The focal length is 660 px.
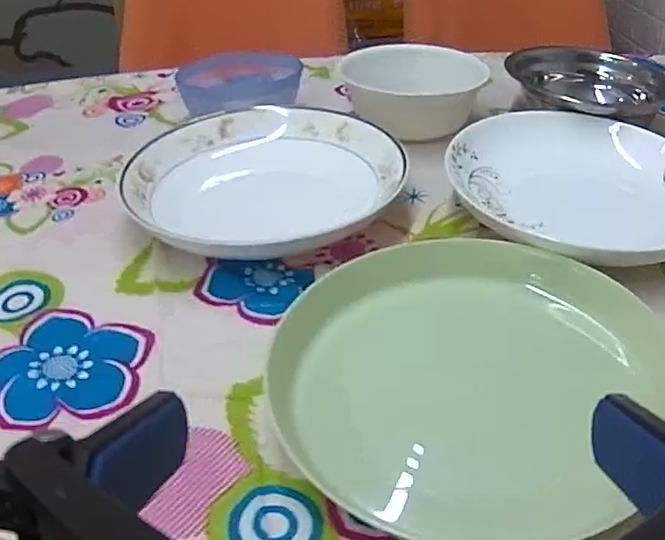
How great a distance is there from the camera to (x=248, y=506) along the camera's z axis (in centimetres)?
23.5

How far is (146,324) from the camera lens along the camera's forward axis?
1.052 ft

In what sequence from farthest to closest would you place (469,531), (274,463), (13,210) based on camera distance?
(13,210) → (274,463) → (469,531)

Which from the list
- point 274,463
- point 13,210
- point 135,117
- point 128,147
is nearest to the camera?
point 274,463

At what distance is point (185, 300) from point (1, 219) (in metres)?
0.172

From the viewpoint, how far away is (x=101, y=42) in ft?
4.960

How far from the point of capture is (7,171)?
46.1cm

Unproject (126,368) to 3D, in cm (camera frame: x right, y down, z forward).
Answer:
(-9.7, 4.6, 29.7)

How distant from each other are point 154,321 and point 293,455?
0.125 m

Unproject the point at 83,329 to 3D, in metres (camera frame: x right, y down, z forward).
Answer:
(-0.127, 0.031, 0.318)

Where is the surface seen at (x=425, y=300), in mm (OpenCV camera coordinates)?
(46, 15, 324)

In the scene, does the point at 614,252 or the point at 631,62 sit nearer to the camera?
the point at 614,252

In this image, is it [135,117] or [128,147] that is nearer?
[128,147]

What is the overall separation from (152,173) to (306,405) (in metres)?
0.208

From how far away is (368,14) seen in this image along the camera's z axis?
1329 mm

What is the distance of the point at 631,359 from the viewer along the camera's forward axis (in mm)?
283

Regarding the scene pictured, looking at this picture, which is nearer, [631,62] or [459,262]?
[459,262]

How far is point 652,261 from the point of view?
1.030 feet

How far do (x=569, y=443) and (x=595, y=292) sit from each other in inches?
3.46

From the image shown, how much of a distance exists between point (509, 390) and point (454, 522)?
2.90 inches

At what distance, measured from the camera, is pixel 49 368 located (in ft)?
0.965

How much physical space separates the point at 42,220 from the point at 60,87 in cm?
26.3

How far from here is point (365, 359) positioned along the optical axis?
29.5 centimetres
